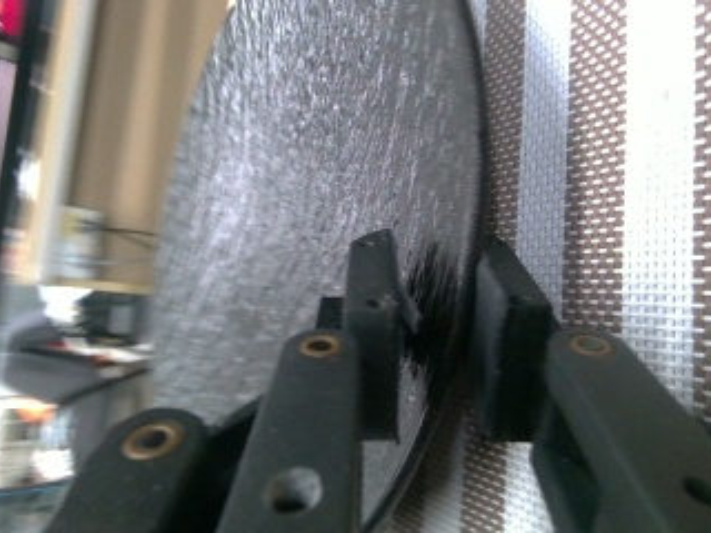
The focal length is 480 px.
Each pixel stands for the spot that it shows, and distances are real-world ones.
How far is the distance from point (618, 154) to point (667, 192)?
12mm

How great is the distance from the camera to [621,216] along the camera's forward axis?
0.09 m

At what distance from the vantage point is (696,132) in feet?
0.25

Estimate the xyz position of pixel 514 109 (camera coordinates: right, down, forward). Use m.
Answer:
(0.035, -0.034, 0.103)

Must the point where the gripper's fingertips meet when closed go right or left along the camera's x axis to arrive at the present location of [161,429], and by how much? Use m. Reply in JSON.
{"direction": "left", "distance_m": 0.038}

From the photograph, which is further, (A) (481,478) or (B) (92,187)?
(B) (92,187)

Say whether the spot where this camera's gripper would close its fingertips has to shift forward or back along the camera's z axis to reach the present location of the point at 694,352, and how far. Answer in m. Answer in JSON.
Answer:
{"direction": "back", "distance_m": 0.038}

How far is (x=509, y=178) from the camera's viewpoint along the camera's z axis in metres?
0.10

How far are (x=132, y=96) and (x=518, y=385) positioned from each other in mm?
1317

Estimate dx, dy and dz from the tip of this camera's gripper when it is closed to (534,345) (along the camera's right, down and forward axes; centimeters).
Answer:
(1.2, 1.0, -4.2)

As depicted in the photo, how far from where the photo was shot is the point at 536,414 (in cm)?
7.2

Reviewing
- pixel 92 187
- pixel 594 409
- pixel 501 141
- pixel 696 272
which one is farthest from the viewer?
pixel 92 187

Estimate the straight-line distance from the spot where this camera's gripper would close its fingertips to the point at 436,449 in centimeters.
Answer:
4.2

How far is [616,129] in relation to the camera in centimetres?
8.7

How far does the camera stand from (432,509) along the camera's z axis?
4.51 inches

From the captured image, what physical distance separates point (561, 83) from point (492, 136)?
0.056 feet

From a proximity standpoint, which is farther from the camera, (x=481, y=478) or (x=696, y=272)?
(x=481, y=478)

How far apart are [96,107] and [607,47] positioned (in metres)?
1.30

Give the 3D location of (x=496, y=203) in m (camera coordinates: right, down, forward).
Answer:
(0.030, -0.013, 0.100)

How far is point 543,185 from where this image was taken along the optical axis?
0.10 metres

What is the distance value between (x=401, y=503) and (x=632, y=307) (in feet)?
0.26

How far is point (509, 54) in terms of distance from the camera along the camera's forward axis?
10.4 cm

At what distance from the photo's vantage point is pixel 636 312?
8.0 cm

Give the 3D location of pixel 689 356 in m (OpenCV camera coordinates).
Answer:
(0.053, 0.014, 0.073)

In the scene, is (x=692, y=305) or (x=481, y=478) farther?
(x=481, y=478)

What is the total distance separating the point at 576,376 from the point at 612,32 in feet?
0.23

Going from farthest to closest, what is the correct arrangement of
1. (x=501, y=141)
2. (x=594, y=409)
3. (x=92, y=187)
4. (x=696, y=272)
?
(x=92, y=187)
(x=501, y=141)
(x=696, y=272)
(x=594, y=409)
